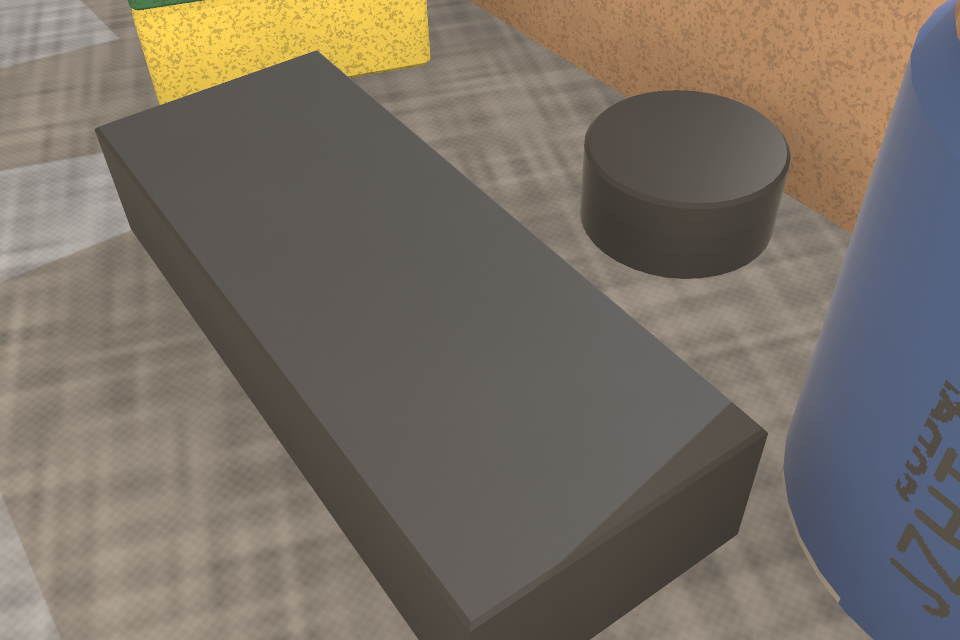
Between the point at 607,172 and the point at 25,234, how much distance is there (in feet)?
0.507

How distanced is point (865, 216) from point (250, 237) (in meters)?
0.120

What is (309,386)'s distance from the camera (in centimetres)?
17.0

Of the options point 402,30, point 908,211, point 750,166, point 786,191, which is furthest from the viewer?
point 402,30

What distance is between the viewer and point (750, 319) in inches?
8.86

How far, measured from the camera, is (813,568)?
0.172m

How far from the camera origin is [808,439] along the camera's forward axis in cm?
16.7

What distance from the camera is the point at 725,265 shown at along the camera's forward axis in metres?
0.233

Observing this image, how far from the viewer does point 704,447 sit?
15.8cm

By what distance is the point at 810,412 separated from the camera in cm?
16.7

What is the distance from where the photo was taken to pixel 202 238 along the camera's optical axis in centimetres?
20.0

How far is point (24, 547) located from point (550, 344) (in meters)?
0.110

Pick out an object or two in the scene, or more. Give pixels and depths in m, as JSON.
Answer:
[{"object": "block", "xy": [431, 360], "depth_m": 0.173}]

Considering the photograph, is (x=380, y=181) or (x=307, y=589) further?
(x=380, y=181)

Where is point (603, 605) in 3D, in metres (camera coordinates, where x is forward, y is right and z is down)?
(0.163, 0.021, 0.049)

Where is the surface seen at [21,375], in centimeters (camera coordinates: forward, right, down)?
(21.8, -10.5, 1.3)

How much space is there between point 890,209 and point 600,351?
0.193 ft

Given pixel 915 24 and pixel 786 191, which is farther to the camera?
pixel 786 191
